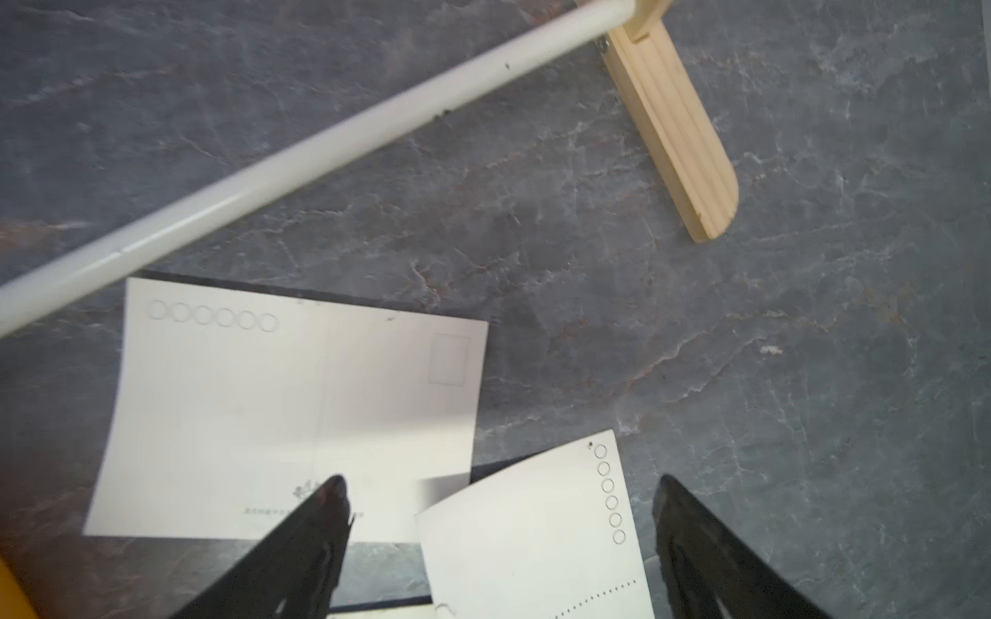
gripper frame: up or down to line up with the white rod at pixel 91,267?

up

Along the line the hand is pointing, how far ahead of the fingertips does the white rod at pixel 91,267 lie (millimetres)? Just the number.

49

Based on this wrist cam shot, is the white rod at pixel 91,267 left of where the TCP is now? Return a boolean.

True

